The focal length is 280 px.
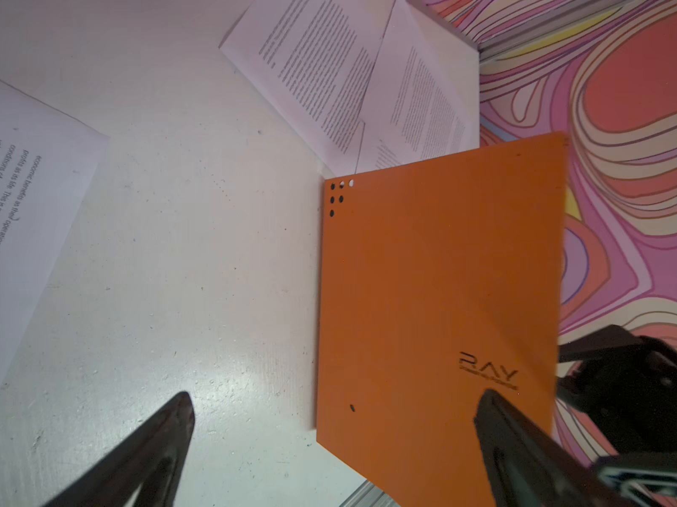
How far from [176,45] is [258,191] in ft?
0.445

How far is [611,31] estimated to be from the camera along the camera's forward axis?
52.8 centimetres

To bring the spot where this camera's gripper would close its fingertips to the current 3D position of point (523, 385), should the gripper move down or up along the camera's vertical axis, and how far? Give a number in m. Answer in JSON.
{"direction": "down", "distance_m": 0.038}

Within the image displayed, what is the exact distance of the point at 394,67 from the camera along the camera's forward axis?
1.455ft

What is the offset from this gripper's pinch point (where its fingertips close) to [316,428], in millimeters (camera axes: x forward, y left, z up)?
(282, 27, -165)

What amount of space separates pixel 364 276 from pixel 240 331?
14.2 centimetres

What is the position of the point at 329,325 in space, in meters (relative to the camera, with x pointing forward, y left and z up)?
(0.349, 0.011, -0.082)

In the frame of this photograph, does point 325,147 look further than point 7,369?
Yes

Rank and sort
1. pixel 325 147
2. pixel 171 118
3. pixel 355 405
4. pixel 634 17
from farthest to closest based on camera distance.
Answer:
pixel 634 17 > pixel 325 147 > pixel 355 405 > pixel 171 118

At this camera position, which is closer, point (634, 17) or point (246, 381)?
point (246, 381)

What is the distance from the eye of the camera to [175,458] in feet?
0.288

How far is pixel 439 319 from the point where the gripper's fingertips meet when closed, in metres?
0.178

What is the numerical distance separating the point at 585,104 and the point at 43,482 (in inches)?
35.34

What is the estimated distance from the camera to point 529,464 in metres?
0.066

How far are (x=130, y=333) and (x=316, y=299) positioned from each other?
0.195m

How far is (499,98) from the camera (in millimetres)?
675

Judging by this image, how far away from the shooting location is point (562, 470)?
0.063 meters

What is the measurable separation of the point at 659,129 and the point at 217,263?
738mm

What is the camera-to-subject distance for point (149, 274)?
0.790ft

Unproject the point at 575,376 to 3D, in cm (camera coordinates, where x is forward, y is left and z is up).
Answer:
(21.8, -17.8, -8.7)

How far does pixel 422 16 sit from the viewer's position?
0.486m

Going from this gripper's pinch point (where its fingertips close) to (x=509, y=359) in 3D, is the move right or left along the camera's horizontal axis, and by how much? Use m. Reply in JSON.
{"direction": "right", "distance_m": 0.127}

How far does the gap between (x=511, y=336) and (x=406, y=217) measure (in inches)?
4.85

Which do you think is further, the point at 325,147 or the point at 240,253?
the point at 325,147

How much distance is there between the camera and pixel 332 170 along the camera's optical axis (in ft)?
1.217

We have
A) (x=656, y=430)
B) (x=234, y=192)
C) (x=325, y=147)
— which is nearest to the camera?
(x=656, y=430)

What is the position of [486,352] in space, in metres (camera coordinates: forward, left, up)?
(0.223, -0.114, -0.072)
